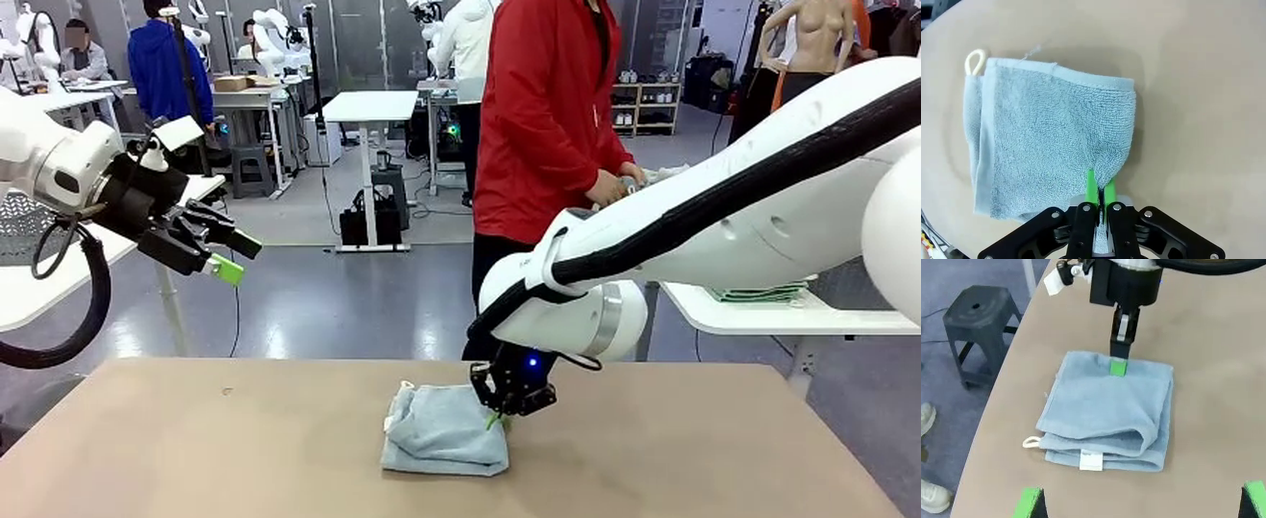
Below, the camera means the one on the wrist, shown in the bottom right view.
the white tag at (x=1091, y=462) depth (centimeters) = 47.7
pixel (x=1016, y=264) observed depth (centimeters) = 234.2
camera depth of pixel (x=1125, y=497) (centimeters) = 44.4
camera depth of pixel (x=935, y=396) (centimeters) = 171.8
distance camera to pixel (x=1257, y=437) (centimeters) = 47.8
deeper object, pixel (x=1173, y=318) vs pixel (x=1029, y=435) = pixel (x=1173, y=318)
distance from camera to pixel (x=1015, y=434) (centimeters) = 51.5
